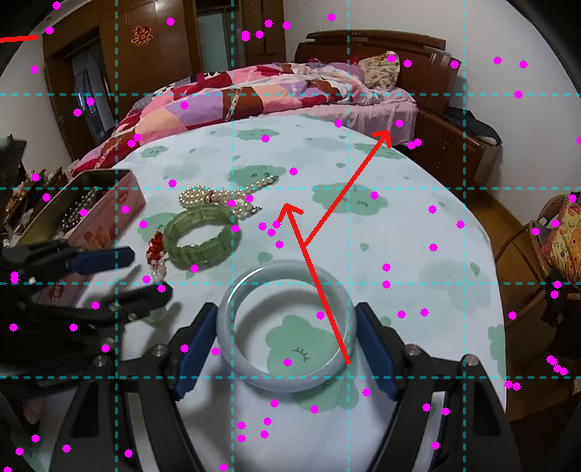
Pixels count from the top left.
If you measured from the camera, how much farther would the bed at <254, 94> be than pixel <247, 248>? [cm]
By about 65.6 centimetres.
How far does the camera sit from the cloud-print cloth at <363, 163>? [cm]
I'd estimate 23.6 centimetres.
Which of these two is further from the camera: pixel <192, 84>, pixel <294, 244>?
Pixel <192, 84> sits farther back.
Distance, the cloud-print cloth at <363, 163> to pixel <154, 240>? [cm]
Roughly 23.4 centimetres in a straight line.
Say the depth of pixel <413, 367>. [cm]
Close to 6.0 centimetres.
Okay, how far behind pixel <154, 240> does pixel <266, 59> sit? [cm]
Pixel <266, 59> sits 221.7 centimetres further back.
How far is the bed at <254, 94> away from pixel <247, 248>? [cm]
Close to 96.1 centimetres.
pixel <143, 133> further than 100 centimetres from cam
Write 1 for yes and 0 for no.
0
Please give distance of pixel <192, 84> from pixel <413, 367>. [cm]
About 137.2 centimetres, straight-line.
